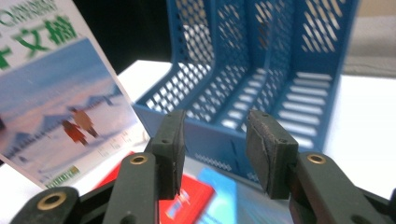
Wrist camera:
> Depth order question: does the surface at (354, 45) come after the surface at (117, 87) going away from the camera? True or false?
True
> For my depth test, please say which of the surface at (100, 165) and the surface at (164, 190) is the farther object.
The surface at (100, 165) is the farther one.
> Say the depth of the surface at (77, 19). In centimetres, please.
Depth: 26.3 cm.
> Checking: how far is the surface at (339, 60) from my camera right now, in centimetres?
The camera is 34.2 cm from the surface at (339, 60).
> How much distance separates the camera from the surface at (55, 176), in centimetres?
It's 31.7 cm away.
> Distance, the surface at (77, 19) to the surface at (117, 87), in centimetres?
roughly 10.8 cm
